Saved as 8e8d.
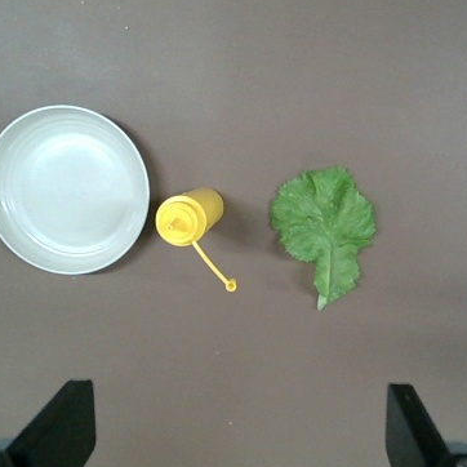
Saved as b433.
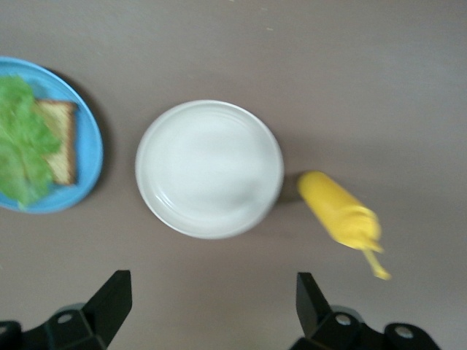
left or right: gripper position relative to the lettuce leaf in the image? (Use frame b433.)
right
